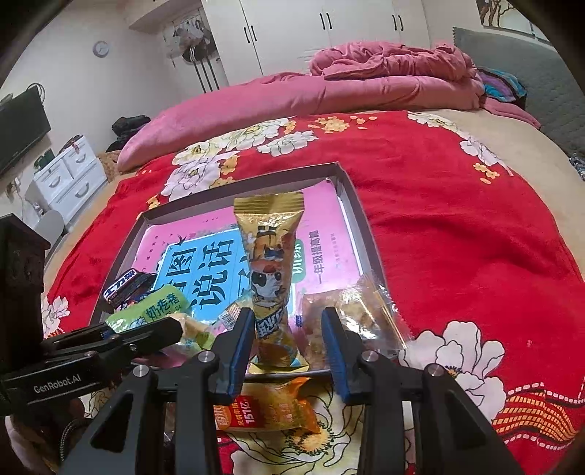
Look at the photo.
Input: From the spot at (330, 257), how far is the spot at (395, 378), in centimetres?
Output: 14.5 centimetres
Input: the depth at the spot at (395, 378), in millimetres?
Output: 63 millimetres
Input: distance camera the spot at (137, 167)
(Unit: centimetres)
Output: 64.3 centimetres
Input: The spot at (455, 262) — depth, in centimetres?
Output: 16.6 centimetres
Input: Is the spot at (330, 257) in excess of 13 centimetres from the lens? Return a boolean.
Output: true
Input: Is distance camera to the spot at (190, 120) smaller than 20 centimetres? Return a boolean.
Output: false
